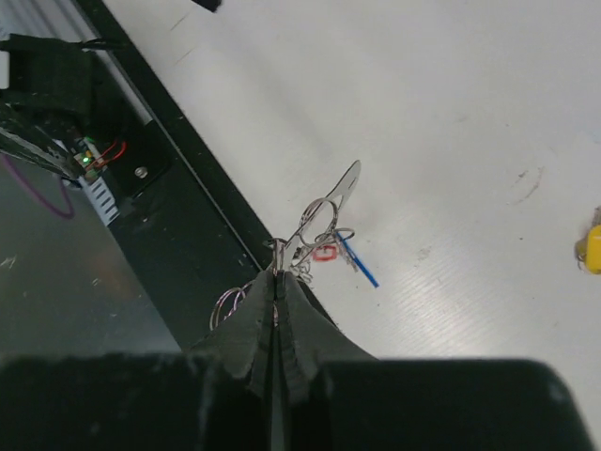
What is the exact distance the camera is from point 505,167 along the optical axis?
40.1cm

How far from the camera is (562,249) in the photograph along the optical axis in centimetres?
38.6

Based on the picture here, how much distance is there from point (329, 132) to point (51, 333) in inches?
16.81

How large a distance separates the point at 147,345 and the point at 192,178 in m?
0.205

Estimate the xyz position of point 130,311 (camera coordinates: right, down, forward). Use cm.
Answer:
(-20.6, 10.4, 47.6)

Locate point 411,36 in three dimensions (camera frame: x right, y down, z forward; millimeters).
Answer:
(115, -197, 428)

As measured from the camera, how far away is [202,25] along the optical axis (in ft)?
1.581

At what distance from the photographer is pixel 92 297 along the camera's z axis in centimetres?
48.9

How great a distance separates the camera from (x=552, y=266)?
387 millimetres

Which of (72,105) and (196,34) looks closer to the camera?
(72,105)

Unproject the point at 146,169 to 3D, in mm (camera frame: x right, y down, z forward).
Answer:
(-186, -67, 479)

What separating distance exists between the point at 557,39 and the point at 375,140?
192mm

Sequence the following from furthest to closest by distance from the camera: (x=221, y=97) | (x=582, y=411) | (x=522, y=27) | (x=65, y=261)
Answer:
(x=65, y=261), (x=221, y=97), (x=522, y=27), (x=582, y=411)

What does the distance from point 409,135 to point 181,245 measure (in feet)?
0.918

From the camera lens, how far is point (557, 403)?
0.032 metres

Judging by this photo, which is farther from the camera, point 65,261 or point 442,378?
point 65,261

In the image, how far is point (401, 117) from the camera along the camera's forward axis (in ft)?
1.392

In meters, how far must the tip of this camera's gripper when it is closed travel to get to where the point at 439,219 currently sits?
0.301

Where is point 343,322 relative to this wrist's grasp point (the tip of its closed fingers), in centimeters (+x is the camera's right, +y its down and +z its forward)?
(5.3, 8.2, 27.4)

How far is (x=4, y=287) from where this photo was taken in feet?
1.704

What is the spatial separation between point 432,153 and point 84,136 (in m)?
0.412

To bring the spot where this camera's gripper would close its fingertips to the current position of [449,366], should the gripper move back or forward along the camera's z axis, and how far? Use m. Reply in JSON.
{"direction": "back", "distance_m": 0.116}

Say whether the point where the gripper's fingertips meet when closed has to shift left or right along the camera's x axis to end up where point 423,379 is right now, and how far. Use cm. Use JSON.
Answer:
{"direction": "right", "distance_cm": 1.9}

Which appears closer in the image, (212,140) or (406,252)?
(406,252)

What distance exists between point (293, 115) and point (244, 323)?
38.5 centimetres

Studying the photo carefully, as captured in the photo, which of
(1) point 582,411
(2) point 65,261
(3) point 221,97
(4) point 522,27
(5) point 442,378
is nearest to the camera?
(5) point 442,378

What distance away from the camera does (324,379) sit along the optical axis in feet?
0.112
